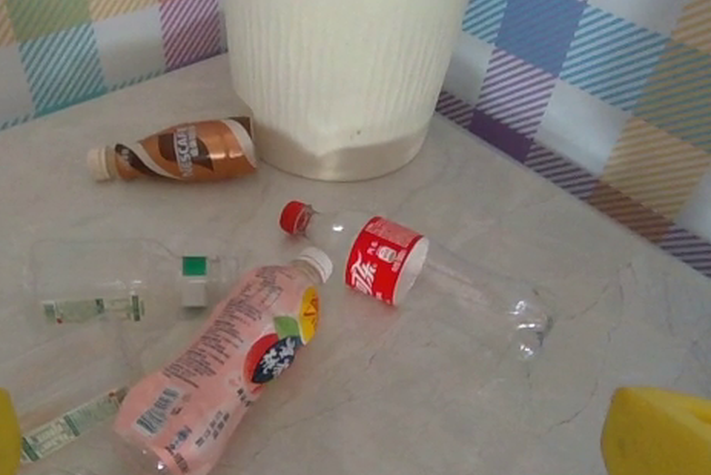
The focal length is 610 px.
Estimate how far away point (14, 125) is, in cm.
69.5
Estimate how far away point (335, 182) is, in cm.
62.7
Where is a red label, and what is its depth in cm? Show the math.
Position in the image: (384, 243)
Opposite edges: (364, 292), (395, 223)
Size in pixels = √((395 - 364)² + (292 - 223)²) = 76 px
True size ≈ 6.2 cm
Distance = focal length × true size / size in pixels = 610 × 6.2 / 76 = 49.8 cm
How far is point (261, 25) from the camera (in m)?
0.528
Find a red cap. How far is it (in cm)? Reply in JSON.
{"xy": [295, 214], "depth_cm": 54.2}
